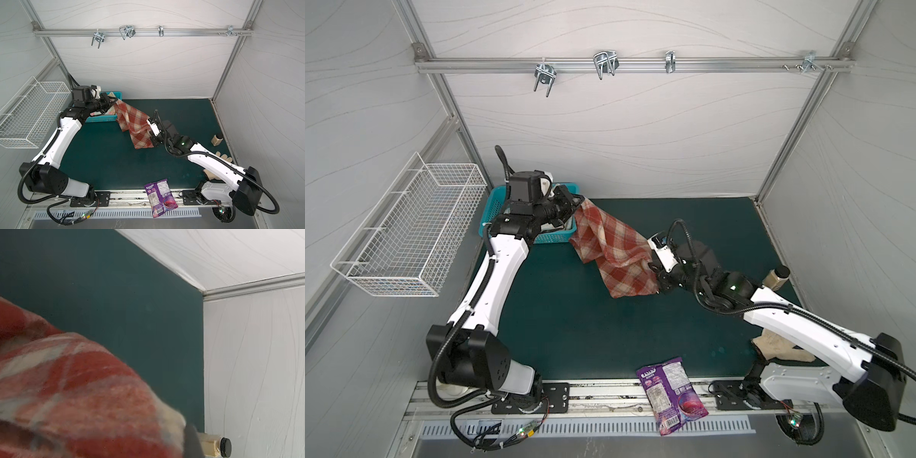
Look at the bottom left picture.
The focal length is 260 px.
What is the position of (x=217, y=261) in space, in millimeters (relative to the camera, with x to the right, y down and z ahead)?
(185, -215, 685)

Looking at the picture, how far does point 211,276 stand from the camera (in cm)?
78.5

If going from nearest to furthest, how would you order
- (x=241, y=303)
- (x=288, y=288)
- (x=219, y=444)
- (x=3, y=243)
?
1. (x=3, y=243)
2. (x=219, y=444)
3. (x=288, y=288)
4. (x=241, y=303)

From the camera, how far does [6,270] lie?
0.374 m

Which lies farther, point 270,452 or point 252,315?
point 252,315

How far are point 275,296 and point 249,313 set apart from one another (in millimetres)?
97

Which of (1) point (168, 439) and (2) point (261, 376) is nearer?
(1) point (168, 439)

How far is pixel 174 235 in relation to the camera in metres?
0.582

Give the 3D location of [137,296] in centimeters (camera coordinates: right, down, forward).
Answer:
(-3.4, -10.7, 59.9)

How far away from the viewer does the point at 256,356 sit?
0.799 m

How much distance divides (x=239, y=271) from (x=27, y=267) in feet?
1.886

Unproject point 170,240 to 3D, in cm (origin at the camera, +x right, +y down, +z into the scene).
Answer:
(4.7, -24.0, 60.3)

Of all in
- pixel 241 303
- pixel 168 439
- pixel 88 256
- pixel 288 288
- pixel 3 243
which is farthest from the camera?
pixel 241 303

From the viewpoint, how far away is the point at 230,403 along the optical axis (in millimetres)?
831

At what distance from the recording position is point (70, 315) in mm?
457

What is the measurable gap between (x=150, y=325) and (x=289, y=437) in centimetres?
47.9

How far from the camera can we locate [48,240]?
1.393ft

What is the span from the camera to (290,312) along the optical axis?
29.54 inches

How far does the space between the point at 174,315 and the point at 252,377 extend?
312 mm

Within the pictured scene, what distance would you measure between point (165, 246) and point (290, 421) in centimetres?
56.2

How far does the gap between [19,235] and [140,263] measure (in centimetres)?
28.8

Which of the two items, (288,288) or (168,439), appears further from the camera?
(288,288)

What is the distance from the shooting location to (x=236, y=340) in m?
0.838
